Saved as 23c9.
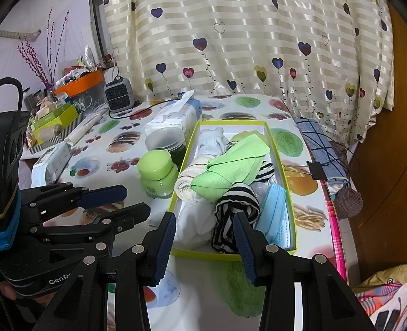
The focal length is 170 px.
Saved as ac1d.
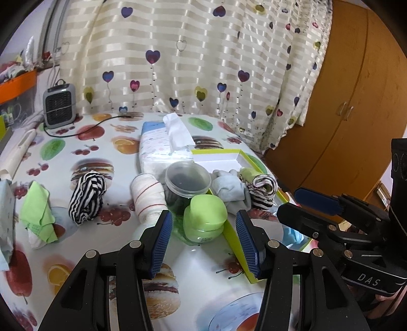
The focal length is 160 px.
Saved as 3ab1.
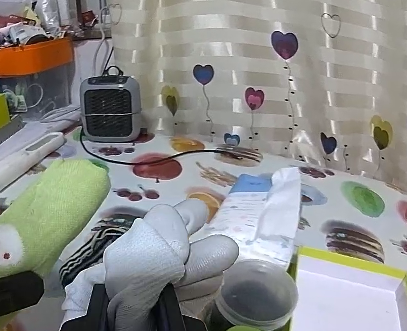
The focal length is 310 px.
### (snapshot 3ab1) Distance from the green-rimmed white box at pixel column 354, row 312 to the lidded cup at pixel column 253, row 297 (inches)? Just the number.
5.8

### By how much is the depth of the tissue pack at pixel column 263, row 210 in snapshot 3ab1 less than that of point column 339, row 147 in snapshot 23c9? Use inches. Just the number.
11.6

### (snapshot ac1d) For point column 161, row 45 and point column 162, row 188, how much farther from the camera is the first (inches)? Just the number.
8.6

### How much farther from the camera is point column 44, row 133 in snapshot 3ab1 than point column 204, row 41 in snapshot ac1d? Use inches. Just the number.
6.9

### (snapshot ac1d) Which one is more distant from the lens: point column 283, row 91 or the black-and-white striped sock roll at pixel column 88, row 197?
point column 283, row 91

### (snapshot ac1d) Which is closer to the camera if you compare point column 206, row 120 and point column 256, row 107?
point column 206, row 120

